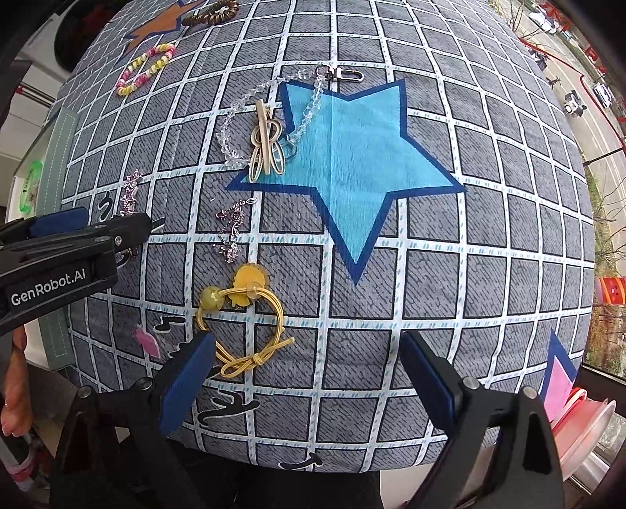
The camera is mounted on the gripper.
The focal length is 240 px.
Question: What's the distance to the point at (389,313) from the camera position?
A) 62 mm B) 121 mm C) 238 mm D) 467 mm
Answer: B

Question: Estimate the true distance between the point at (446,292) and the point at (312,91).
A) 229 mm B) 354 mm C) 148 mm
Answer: C

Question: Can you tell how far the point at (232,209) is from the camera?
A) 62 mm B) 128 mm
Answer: B

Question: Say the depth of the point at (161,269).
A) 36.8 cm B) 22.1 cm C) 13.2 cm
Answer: C

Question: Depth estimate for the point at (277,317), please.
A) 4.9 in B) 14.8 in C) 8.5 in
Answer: A

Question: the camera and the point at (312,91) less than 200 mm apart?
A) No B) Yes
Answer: B

